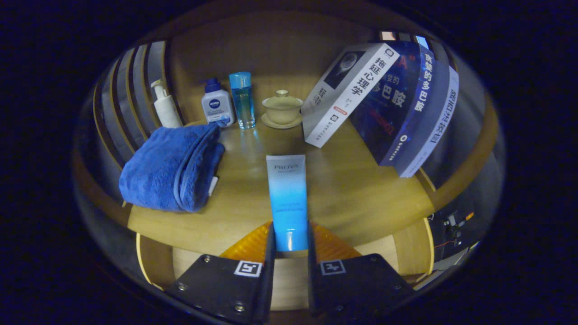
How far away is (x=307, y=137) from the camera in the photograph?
0.241 meters

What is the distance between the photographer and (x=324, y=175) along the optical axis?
0.697 feet

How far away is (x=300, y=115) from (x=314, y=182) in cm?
18.4

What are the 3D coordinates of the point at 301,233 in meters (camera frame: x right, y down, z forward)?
(0.009, 0.072, 0.131)

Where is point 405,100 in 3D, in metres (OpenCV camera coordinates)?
(0.158, -0.109, 0.138)

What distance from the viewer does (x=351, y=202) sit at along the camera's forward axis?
180mm

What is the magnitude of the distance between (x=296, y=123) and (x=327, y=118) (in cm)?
9.3

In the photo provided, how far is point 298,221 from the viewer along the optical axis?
0.135 m

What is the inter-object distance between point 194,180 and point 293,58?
1.082ft

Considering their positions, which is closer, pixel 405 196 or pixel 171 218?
pixel 171 218

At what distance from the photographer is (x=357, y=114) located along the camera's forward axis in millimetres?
296

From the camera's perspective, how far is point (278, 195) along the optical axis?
5.34 inches

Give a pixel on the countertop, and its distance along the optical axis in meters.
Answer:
[352,190], 0.194 meters

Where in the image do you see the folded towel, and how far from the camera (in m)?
(171, 167), 0.136 m

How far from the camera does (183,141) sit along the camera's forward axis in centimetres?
17.1

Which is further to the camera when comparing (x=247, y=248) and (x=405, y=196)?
(x=405, y=196)

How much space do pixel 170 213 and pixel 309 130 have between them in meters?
0.272

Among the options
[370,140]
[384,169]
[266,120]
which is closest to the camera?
[384,169]

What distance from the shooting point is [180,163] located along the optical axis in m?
0.144
